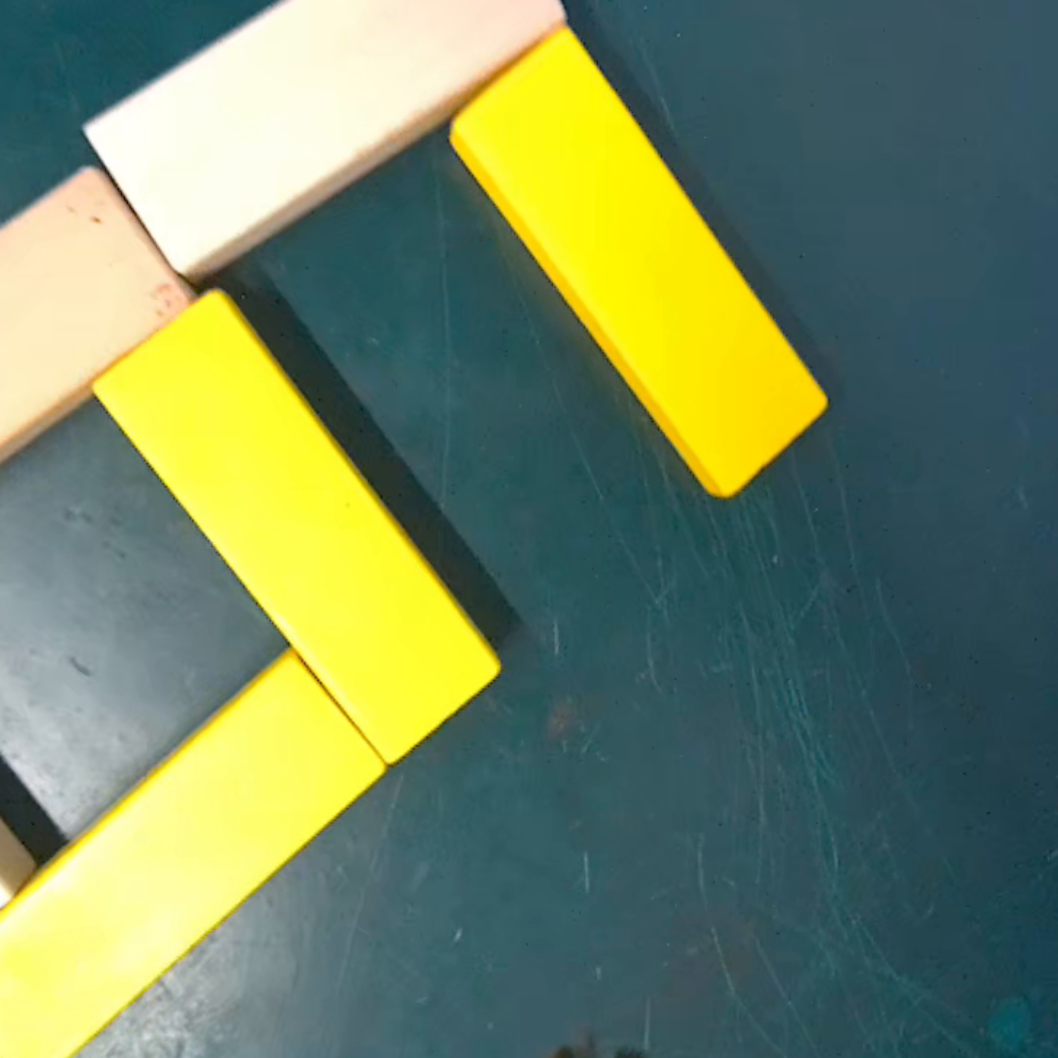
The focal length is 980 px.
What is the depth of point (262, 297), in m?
0.201
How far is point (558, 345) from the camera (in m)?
0.213
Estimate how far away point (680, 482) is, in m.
0.220
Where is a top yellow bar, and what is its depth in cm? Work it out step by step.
Location: (635, 258)
Endpoints: (501, 74), (779, 453)
Apparent span = sqrt((779 - 501)^2 + (453 - 74)^2) = 470 px
Real span ≈ 9.2 cm
Depth = focal length * real span / apparent span = 980 * 9.2 / 470 = 19.2 cm
